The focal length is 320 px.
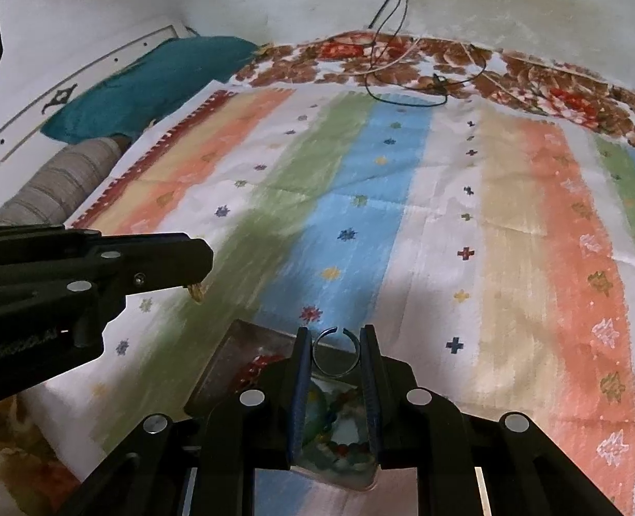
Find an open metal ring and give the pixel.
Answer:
[335,352]

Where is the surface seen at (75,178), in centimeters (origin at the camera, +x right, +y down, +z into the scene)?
(-53.6, -17.5, 53.4)

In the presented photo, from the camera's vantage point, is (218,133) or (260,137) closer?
(260,137)

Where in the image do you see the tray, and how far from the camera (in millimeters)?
[218, 374], 230 millimeters

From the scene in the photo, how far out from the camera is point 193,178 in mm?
515

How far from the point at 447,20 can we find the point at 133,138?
0.918 meters

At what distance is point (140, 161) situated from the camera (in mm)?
612

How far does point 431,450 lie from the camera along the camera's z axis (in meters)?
0.057

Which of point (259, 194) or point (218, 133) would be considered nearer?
point (259, 194)

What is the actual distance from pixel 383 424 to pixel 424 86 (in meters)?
0.789

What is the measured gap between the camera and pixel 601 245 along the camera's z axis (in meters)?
0.305

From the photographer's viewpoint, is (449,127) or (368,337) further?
(449,127)

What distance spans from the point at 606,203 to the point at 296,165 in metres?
0.527

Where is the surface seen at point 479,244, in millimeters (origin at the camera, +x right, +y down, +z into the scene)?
(187, -16, 336)

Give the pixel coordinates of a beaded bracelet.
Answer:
(337,442)

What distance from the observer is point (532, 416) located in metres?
0.203

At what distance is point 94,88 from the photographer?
70.1 centimetres

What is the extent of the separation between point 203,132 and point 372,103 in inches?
14.88

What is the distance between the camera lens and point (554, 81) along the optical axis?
1.899ft

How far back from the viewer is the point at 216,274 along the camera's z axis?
0.361m
